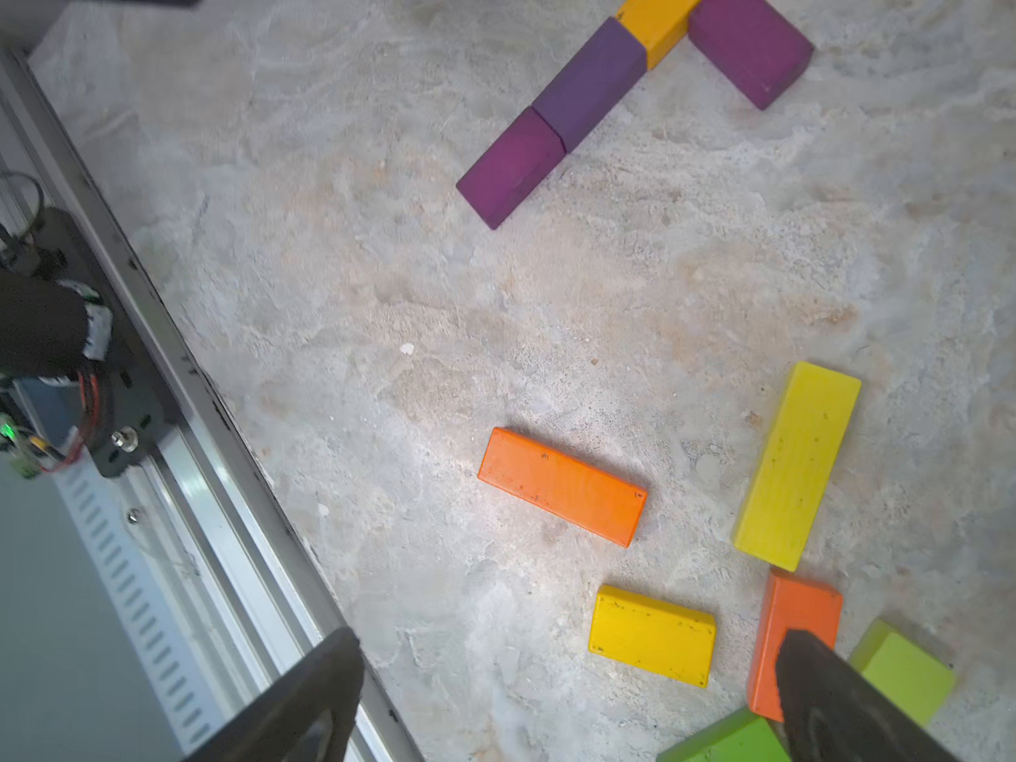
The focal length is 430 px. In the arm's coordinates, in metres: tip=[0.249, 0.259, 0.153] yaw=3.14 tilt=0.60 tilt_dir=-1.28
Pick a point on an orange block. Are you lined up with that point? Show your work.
Orange block: pixel (545, 477)
Going straight down, the gripper lands at: (619, 538)
Error right in the picture ≈ -0.039 m
Error up in the picture ≈ 0.029 m
Picture right, in the arm's axes = (cos(yaw), sin(yaw)) = (cos(3.14), sin(3.14)) = (-1.000, 0.002)
Picture up, in the arm's axes = (-sin(yaw), cos(yaw)) = (-0.002, -1.000)
Move = error right × picture right + error up × picture up = -0.039 × (-1.000, 0.002) + 0.029 × (-0.002, -1.000) = (0.039, -0.029) m
Target = tip + move = (0.249, 0.259) + (0.039, -0.029) = (0.288, 0.230) m
Length of the move = √(0.039² + (-0.029)²) = 0.049 m
Lined up (within 0.02 m)? 0.049 ≥ 0.02, so no
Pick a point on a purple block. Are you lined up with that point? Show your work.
Purple block: pixel (605, 70)
Going straight down, the gripper lands at: (619, 538)
Error right in the picture ≈ -0.005 m
Error up in the picture ≈ 0.239 m
Picture right, in the arm's axes = (cos(yaw), sin(yaw)) = (cos(3.14), sin(3.14)) = (-1.000, 0.002)
Picture up, in the arm's axes = (-sin(yaw), cos(yaw)) = (-0.002, -1.000)
Move = error right × picture right + error up × picture up = -0.005 × (-1.000, 0.002) + 0.239 × (-0.002, -1.000) = (0.005, -0.239) m
Target = tip + move = (0.249, 0.259) + (0.005, -0.239) = (0.254, 0.020) m
Length of the move = √(0.005² + (-0.239)²) = 0.239 m
Lined up (within 0.02 m)? 0.239 ≥ 0.02, so no
